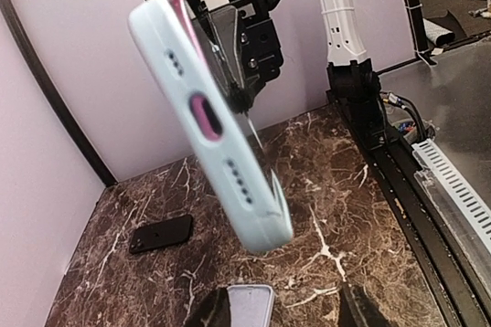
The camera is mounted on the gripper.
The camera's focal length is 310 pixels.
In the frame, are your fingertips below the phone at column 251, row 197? Yes.
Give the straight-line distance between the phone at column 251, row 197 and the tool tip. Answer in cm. Approximately 4.7 centimetres.
